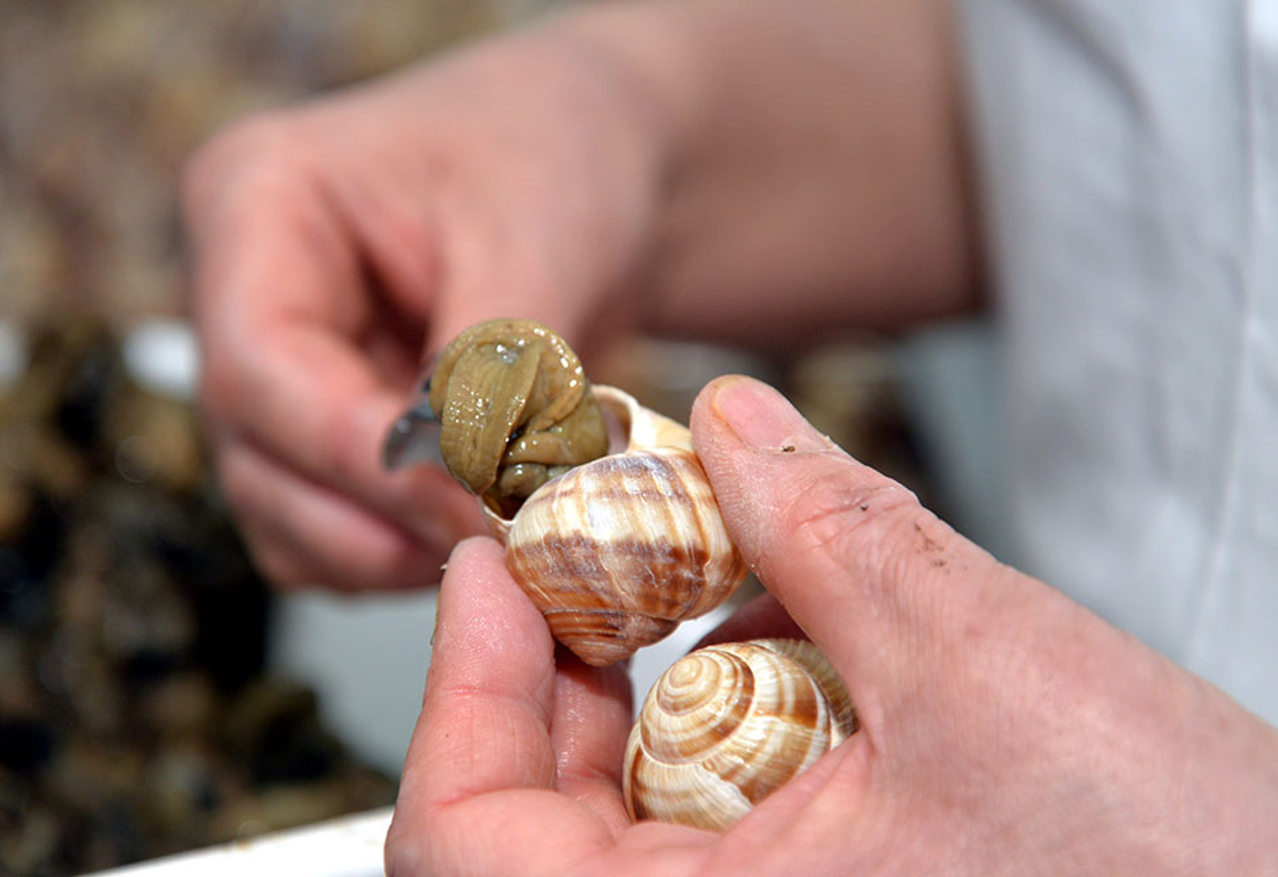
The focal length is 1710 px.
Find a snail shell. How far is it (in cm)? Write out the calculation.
Location: (623, 540)
Endpoints: (574, 651), (677, 423)
Size in the image = √((677 − 574)² + (651 − 423)²) = 250 px
Physical size ≈ 3.4 cm
Depth = focal length × physical size / size in the image = 1710 × 3.4 / 250 = 23.3 cm
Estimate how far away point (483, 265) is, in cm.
31.1
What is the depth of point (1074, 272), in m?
0.33
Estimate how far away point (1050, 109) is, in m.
0.32
